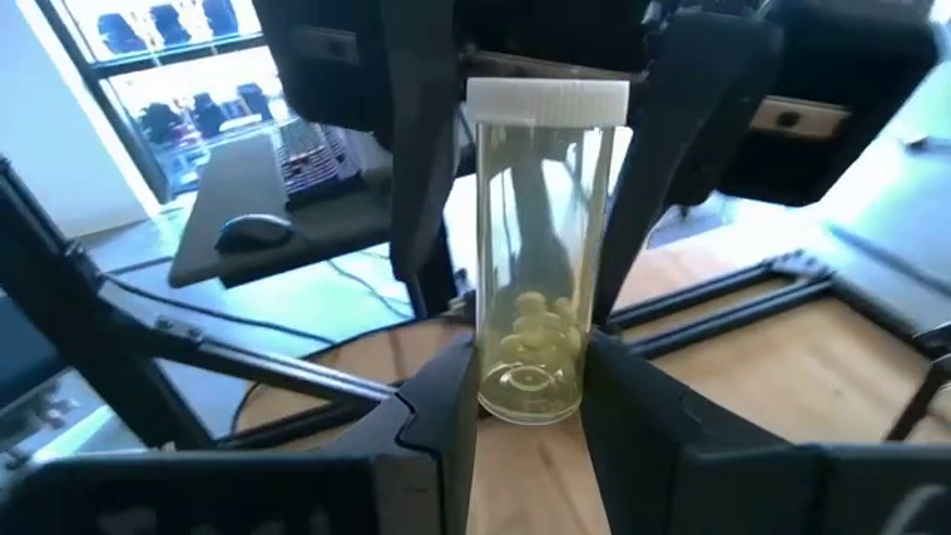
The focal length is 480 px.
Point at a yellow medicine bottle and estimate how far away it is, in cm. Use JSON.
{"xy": [543, 254], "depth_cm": 9.0}
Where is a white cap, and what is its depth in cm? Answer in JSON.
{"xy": [549, 101], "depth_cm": 7.7}
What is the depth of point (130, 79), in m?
2.987
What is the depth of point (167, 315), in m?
0.370
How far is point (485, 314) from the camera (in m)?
0.097
